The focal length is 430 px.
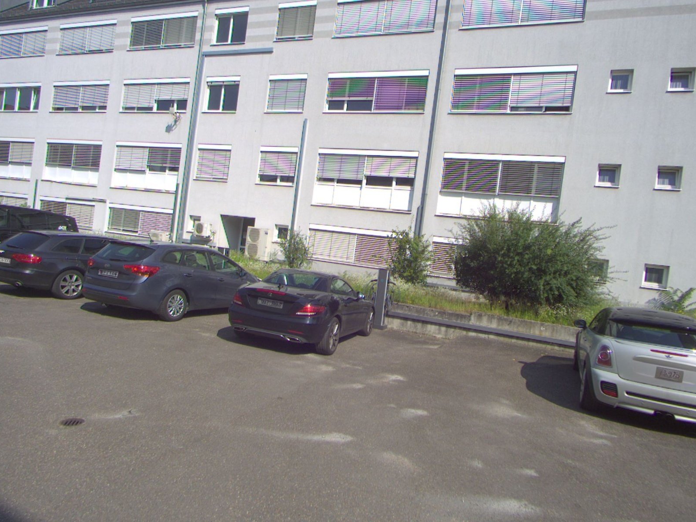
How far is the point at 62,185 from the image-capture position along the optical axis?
77.4ft

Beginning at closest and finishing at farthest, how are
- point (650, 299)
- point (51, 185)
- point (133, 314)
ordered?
point (133, 314) → point (650, 299) → point (51, 185)

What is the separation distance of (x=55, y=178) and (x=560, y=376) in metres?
26.6

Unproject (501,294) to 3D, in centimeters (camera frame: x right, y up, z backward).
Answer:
(385, -80, -1067)

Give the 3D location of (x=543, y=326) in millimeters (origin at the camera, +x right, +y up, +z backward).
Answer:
(4487, -1454, -9738)

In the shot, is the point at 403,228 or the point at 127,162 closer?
the point at 403,228

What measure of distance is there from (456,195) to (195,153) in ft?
40.3

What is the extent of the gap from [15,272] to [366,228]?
447 inches

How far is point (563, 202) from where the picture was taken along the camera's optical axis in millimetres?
14667

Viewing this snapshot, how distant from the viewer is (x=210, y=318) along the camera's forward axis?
9493 millimetres

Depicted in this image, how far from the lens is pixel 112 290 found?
7832 mm

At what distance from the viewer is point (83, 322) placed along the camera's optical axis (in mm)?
7430

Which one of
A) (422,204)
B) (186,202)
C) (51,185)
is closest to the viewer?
(422,204)

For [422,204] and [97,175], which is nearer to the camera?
[422,204]

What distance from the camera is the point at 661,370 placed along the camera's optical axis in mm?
5123

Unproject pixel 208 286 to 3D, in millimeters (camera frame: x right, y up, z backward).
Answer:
(-2950, -513, -9130)

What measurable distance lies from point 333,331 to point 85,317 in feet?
15.2

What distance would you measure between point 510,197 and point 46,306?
46.0 feet

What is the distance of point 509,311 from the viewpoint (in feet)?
38.4

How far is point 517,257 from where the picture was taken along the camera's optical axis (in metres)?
10.2

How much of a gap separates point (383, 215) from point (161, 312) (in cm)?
1051

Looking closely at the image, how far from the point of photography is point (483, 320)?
10.2 metres

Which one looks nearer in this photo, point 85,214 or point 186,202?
point 186,202
